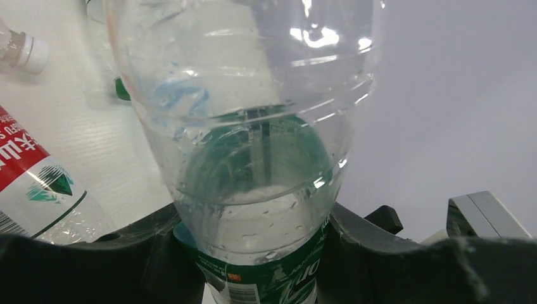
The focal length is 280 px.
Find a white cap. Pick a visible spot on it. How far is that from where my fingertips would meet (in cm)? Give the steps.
Where the fingertips would meet: at (263, 185), depth ≈ 14.9 cm
White cap: at (32, 61), depth ≈ 22.0 cm
Ahead = object depth − fingertip depth = 22.0 − 14.9 = 7.1 cm
Right of the fingertips ≈ -18.9 cm
Down from the fingertips ≈ -9.2 cm
Total distance = √(ahead² + right² + down²) = √(7.1² + (-18.9)² + (-9.2)²) = 22.2 cm
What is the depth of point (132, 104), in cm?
33.6
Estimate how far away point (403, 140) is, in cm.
62.5
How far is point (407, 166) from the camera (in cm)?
63.9
